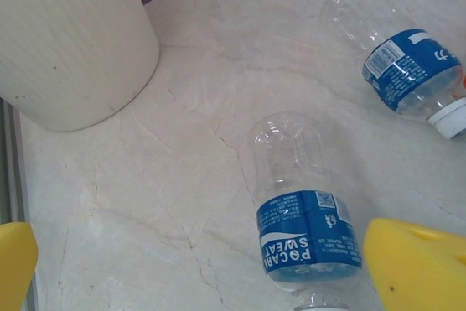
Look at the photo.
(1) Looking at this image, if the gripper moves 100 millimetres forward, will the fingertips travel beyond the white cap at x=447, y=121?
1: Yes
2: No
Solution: 2
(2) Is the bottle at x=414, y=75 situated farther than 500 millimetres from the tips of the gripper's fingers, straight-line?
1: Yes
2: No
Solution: 2
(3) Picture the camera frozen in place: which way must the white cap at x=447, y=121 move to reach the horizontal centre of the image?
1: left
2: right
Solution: 1
